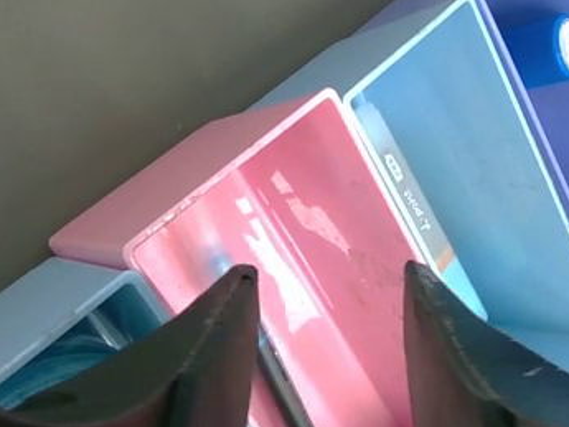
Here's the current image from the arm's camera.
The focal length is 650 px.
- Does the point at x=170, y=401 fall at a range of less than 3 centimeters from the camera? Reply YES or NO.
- NO.
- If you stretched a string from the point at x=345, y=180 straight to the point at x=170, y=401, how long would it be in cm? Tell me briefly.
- Somewhere around 12.8 centimeters.
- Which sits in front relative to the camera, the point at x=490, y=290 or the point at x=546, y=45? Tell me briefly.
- The point at x=546, y=45, I think.
